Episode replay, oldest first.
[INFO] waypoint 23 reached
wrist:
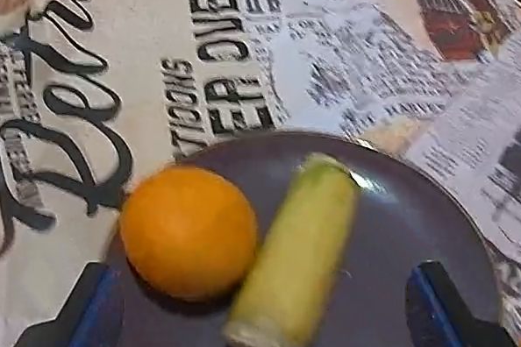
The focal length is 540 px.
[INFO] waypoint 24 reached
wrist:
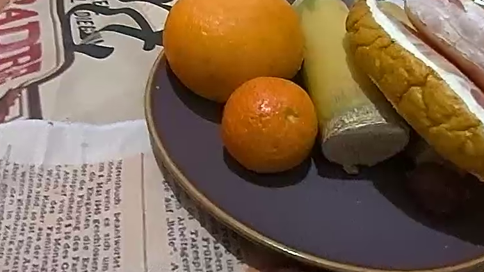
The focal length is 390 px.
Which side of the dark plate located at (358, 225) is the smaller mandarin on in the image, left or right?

left

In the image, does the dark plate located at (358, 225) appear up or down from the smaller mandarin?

down

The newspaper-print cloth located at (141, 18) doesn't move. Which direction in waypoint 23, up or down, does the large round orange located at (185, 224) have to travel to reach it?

up

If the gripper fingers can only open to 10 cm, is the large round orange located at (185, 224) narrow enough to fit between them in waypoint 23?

yes

